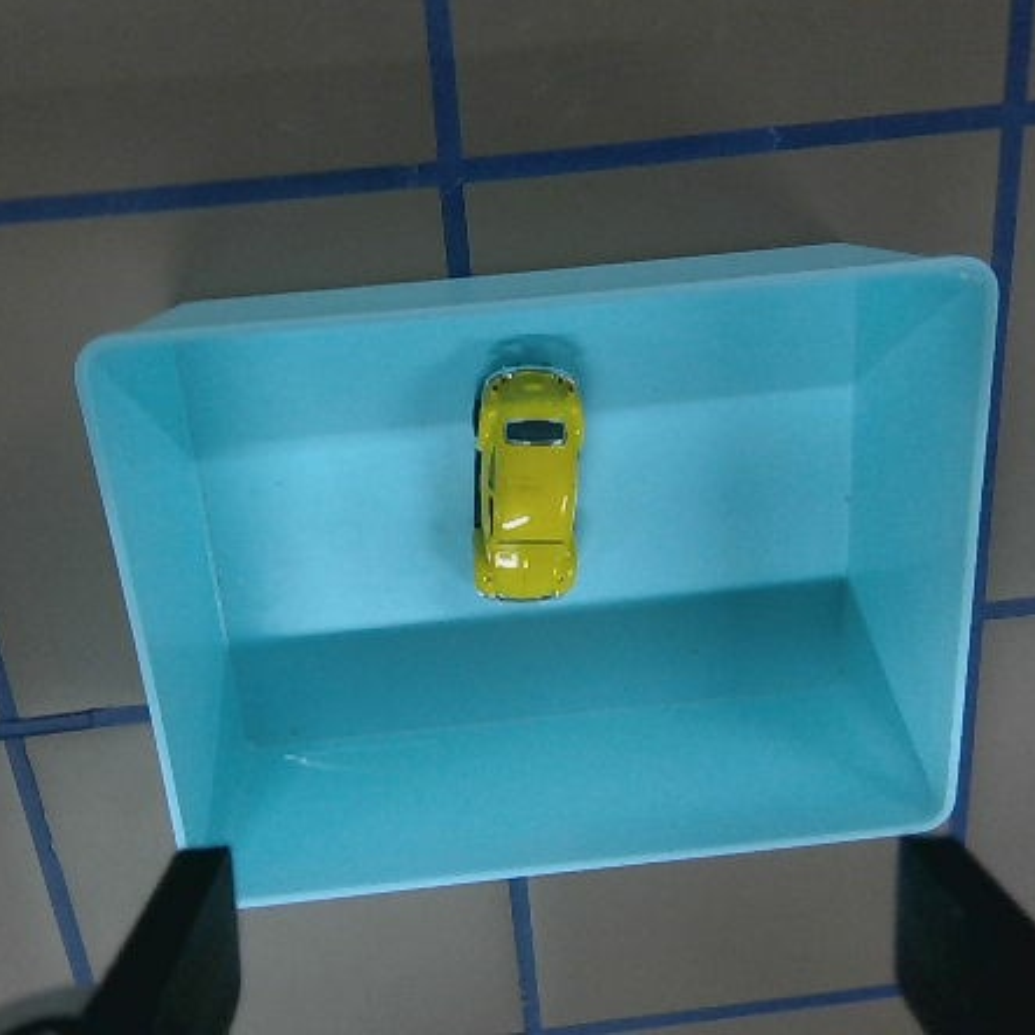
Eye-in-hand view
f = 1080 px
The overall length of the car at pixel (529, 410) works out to 10 cm.
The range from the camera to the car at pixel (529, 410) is 46 cm.
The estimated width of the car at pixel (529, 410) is 4 cm.
